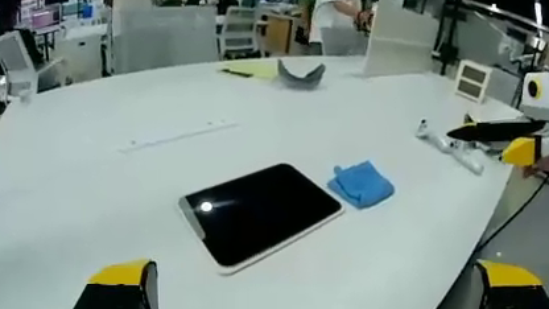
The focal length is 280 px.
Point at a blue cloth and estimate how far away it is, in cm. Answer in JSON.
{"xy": [362, 182], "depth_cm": 51.2}
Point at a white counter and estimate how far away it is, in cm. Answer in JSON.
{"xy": [106, 202], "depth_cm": 36.7}
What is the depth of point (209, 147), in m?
0.57
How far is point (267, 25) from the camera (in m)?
4.67
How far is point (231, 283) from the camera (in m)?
0.31
